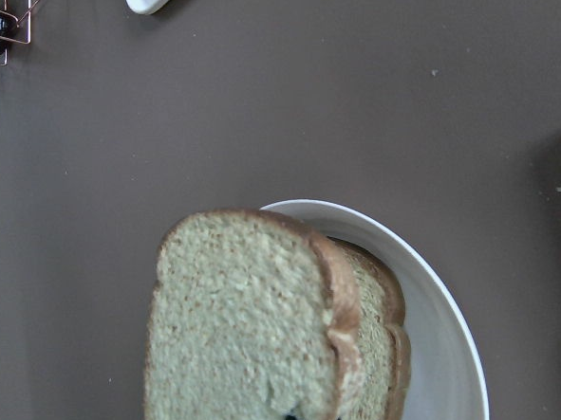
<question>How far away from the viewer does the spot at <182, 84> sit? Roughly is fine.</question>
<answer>Along the camera's viewing axis, the spot at <182, 84> is 360 mm out.</answer>
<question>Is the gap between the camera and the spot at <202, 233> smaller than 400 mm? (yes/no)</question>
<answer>Yes.</answer>
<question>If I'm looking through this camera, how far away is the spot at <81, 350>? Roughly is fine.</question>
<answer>The camera is separated from the spot at <81, 350> by 457 mm.</answer>
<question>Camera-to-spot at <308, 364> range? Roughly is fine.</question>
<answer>The spot at <308, 364> lies at roughly 150 mm from the camera.</answer>
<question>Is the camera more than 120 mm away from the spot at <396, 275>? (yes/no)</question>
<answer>Yes.</answer>
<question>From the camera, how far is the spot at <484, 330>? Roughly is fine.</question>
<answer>The spot at <484, 330> is at a depth of 215 mm.</answer>
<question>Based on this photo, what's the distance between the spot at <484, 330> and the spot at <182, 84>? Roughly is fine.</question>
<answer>The actual distance between the spot at <484, 330> and the spot at <182, 84> is close to 283 mm.</answer>
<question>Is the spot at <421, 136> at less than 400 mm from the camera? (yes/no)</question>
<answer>Yes.</answer>
